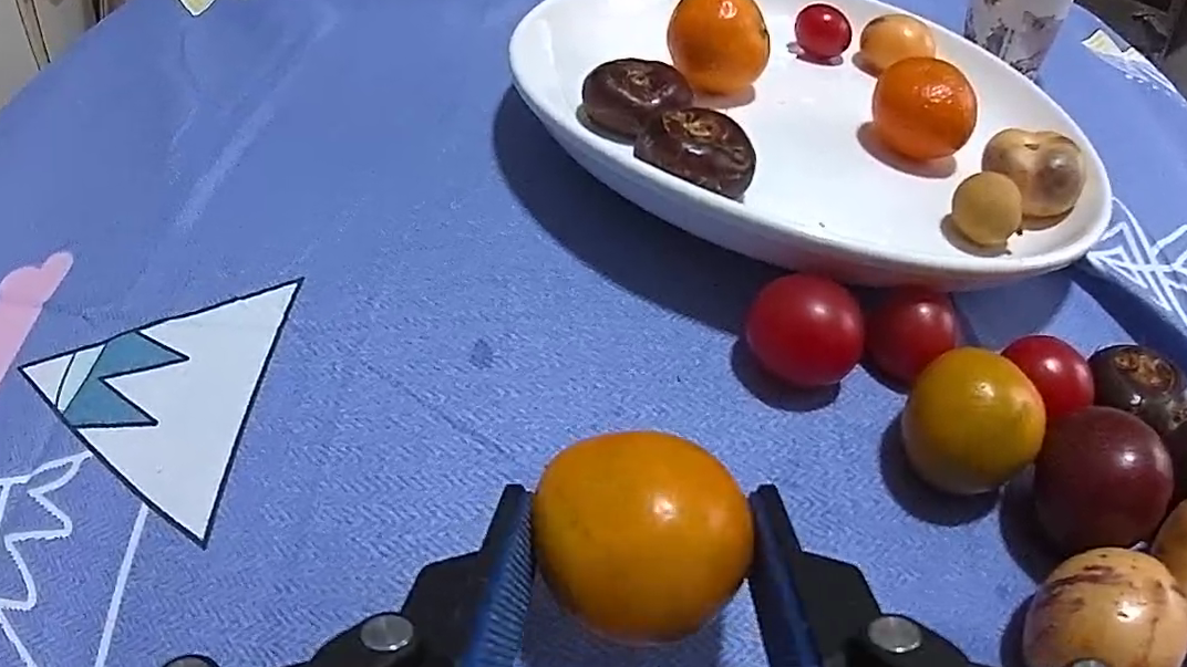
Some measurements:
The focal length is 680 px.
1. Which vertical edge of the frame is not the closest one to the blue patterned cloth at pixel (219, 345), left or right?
right
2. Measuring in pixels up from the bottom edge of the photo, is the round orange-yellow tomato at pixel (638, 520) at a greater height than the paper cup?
no
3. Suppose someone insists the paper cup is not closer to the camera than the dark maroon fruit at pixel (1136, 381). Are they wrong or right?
right
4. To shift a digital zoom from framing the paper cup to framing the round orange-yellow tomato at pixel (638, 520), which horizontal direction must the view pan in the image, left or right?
left
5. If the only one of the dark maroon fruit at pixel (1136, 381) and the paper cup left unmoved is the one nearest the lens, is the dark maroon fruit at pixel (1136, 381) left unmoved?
yes
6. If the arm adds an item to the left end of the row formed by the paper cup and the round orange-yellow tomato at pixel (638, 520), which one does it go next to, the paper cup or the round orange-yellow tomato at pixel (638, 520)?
the round orange-yellow tomato
